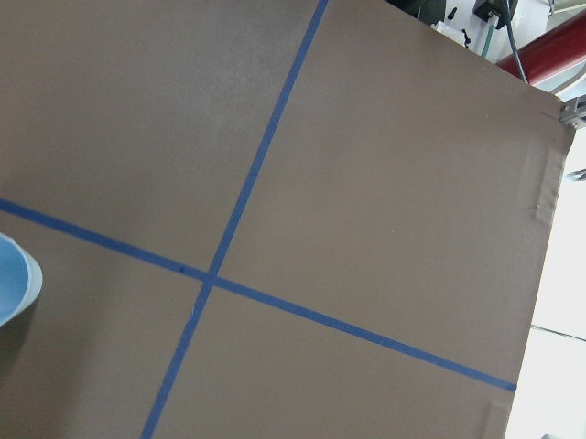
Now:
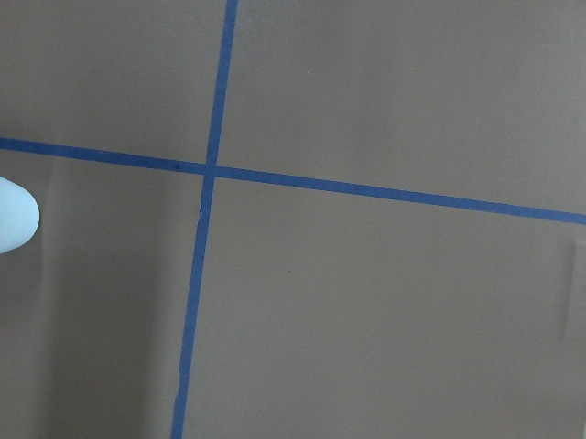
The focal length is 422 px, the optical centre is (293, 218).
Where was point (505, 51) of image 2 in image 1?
[484, 191]
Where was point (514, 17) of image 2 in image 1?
[495, 166]
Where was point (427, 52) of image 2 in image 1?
[423, 177]
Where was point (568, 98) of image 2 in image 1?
[523, 239]
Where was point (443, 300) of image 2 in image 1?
[393, 387]
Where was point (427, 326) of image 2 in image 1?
[374, 407]
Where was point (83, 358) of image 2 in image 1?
[67, 376]
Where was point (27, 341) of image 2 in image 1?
[18, 350]
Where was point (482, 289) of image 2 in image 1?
[426, 383]
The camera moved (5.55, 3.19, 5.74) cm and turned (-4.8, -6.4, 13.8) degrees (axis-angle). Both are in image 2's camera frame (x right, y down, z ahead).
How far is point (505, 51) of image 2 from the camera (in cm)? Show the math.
Same point in image 1: (484, 191)
Lens distortion: small
Without the rotation = (484, 191) rotated by (4.8, 6.4, -13.8) degrees = (529, 99)
Parallax in y = 99 - 51 = 48 px
Pixels from centre = 99 - 218 = -119 px
Depth = (focal length * move down - pixels from centre * move ahead) / parallax = (422 * 3.19 - (-119) * 5.74) / 48 = (1346.18 - (-683.06)) / 48 = 2029.24 / 48 = 42.3 cm
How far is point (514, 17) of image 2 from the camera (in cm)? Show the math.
Same point in image 1: (495, 166)
Lens distortion: small
Without the rotation = (495, 166) rotated by (4.8, 6.4, -13.8) degrees = (536, 69)
Parallax in y = 69 - 17 = 52 px
Pixels from centre = 69 - 218 = -149 px
Depth = (focal length * move down - pixels from centre * move ahead) / parallax = (422 * 3.19 - (-149) * 5.74) / 52 = (1346.18 - (-855.26)) / 52 = 2201.44 / 52 = 42.3 cm
